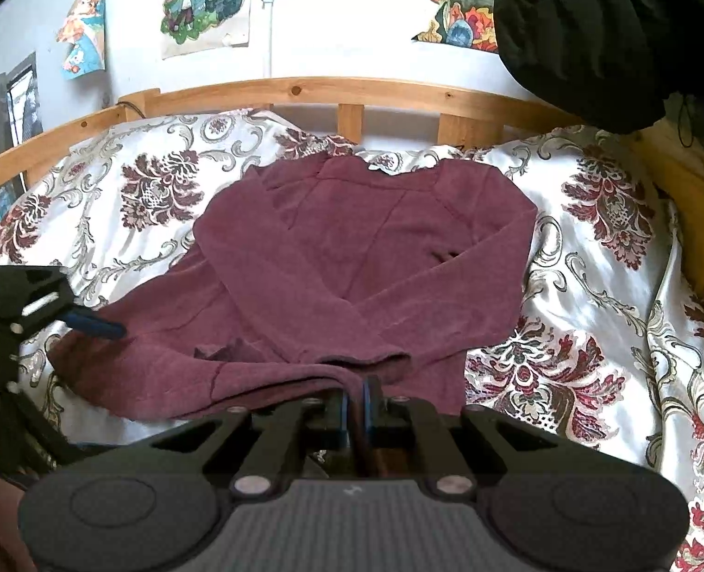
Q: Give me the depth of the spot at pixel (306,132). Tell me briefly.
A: 0.626m from the camera.
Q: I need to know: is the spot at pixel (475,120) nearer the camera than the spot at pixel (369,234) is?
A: No
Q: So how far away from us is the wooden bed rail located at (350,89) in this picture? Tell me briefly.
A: About 0.560m.
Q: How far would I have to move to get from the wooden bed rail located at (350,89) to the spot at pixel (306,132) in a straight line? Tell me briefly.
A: Approximately 0.124m.
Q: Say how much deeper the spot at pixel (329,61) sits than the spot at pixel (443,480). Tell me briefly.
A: The gap is 0.536m.
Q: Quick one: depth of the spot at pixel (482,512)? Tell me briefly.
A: The depth is 0.045m.
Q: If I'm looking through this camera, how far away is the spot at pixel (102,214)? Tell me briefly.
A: It's 0.404m away.
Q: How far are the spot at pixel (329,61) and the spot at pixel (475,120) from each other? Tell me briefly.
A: About 0.316m.
